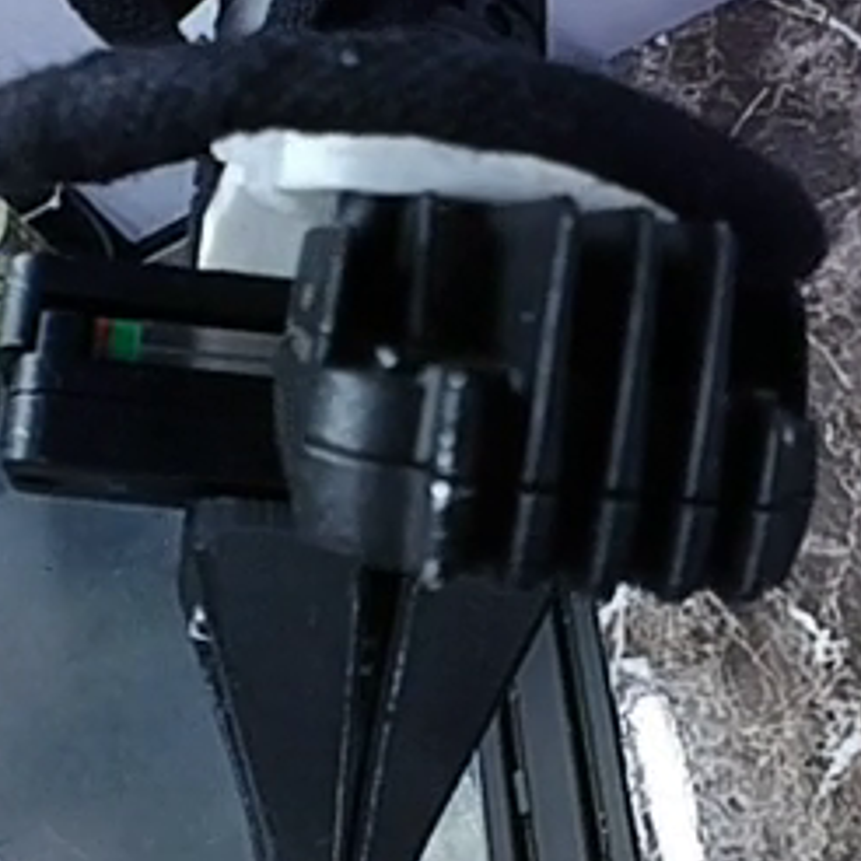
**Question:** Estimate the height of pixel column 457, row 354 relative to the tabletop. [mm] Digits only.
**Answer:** 358

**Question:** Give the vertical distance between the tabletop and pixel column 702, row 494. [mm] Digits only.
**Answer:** 347

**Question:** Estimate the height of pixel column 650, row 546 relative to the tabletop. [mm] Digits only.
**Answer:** 346

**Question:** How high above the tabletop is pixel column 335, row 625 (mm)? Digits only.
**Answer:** 301

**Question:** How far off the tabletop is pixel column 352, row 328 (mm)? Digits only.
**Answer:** 362

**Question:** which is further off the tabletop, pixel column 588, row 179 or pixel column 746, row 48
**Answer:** pixel column 588, row 179

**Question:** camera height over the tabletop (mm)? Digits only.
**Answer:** 408

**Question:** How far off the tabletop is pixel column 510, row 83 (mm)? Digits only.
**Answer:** 369

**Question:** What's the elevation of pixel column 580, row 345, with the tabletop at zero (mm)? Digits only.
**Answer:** 356

